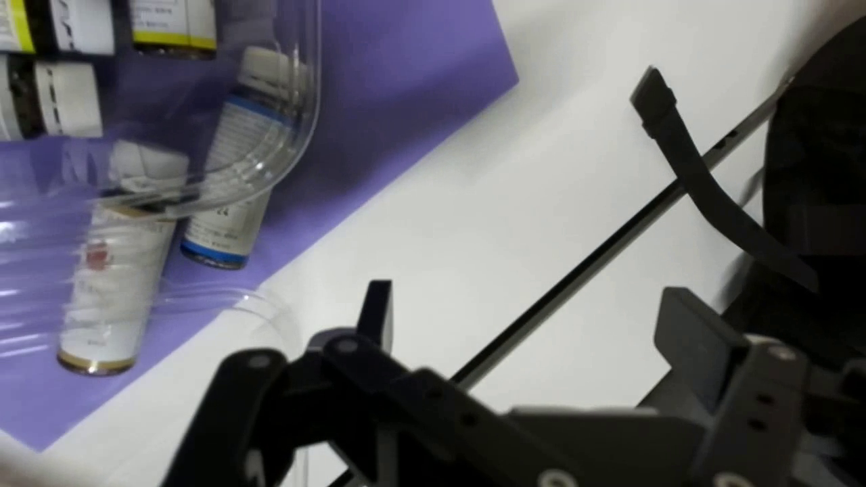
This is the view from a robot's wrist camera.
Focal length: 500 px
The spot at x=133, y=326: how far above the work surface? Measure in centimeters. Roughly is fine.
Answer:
2
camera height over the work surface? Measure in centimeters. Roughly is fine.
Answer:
20
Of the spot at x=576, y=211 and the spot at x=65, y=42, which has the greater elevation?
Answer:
spot at x=65, y=42
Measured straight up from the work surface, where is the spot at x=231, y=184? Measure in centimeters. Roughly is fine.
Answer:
2
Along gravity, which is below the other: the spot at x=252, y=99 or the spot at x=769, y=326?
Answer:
spot at x=252, y=99
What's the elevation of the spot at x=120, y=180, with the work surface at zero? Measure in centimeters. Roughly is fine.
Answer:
2
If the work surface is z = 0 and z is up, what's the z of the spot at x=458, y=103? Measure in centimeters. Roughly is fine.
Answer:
0
